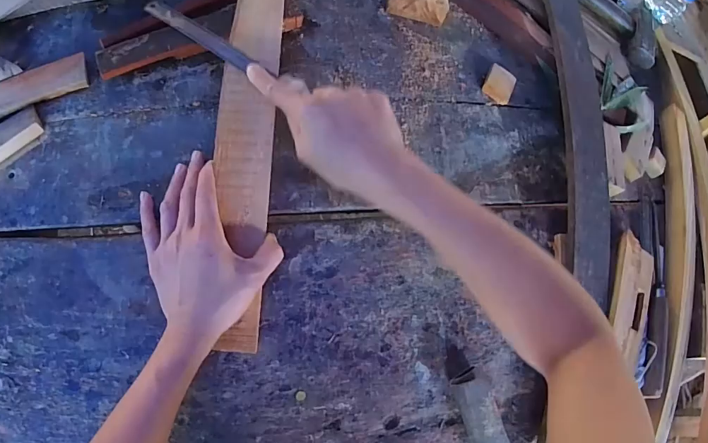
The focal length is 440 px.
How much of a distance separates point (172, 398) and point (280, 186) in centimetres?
22.1

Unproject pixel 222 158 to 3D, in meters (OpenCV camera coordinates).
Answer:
(-0.119, -0.059, 0.383)

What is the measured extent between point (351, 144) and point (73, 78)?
0.30 m

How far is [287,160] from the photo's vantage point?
1.384 feet

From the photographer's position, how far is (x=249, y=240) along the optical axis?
1.211 feet

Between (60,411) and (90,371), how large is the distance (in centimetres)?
5.4

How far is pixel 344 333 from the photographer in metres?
0.40

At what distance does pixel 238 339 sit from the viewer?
0.36 metres

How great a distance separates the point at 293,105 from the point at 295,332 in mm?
202

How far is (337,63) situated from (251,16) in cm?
10.9

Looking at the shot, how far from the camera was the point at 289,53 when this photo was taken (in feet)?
1.50

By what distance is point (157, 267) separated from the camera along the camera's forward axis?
0.35m

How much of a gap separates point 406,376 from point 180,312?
0.730ft

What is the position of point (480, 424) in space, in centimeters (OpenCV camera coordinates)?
(13.6, 19.3, 38.6)

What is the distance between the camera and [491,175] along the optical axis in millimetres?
480

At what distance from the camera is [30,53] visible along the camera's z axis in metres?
0.39

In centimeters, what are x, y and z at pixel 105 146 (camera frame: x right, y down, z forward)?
(-24.6, -7.9, 38.1)

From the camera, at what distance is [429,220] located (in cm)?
34.0
